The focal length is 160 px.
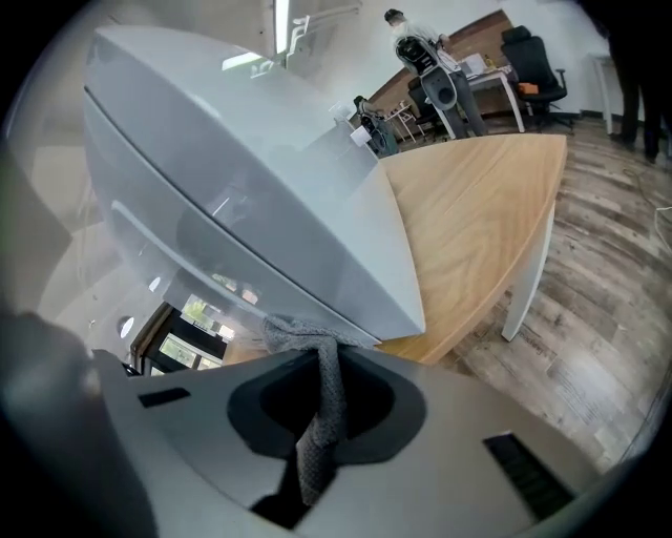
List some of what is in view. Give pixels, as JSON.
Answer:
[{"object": "grey cloth", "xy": [332, 405]}]

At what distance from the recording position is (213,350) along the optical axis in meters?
0.460

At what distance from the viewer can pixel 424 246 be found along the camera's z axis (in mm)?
154

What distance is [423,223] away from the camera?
174 mm
